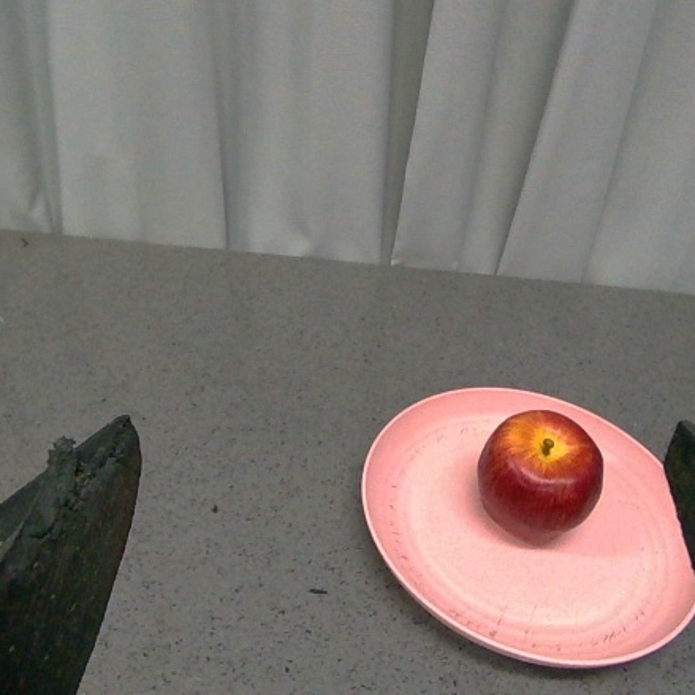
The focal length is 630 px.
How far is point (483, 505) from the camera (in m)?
0.420
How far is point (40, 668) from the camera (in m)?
0.073
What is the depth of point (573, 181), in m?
0.665
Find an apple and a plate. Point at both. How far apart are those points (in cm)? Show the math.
Apple: pixel (539, 464), depth ≈ 39.2 cm
Plate: pixel (596, 599), depth ≈ 39.2 cm
Difference across the image ≈ 9.2 cm
Depth difference = 39.2 - 39.2 = 0.0 cm
Total distance = sqrt(difference across the image^2 + depth difference^2) = sqrt(9.2^2 + 0.0^2) = 9.2 cm
